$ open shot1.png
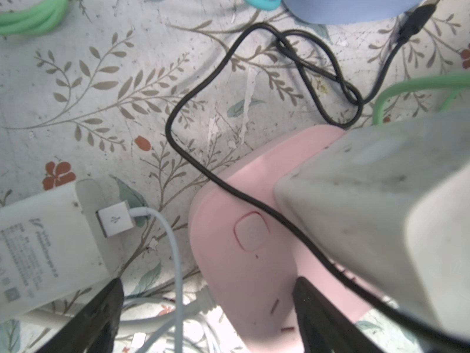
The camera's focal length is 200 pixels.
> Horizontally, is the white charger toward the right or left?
left
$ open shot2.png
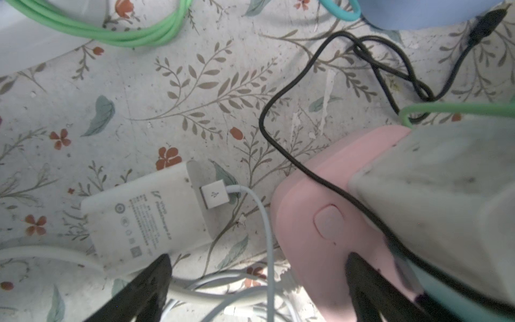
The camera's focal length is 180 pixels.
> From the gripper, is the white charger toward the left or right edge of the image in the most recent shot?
left
